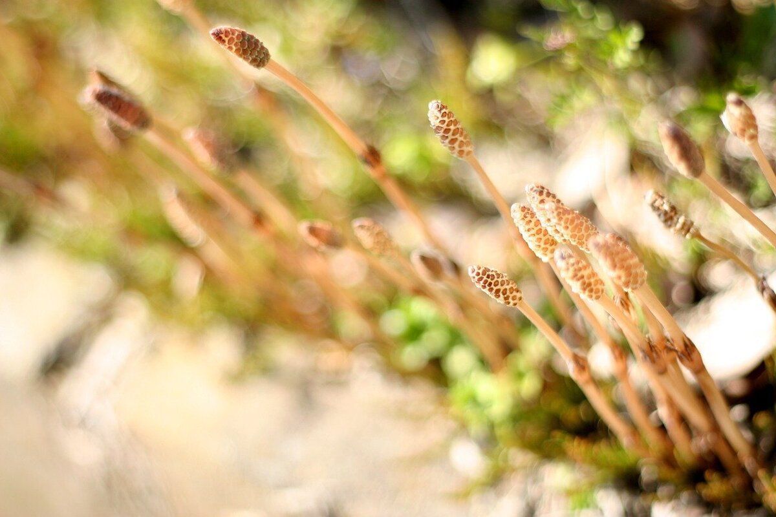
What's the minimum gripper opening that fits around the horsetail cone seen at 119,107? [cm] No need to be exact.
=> 1
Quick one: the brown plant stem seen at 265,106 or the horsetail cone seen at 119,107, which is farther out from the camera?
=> brown plant stem
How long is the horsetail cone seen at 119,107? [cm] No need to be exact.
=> 2
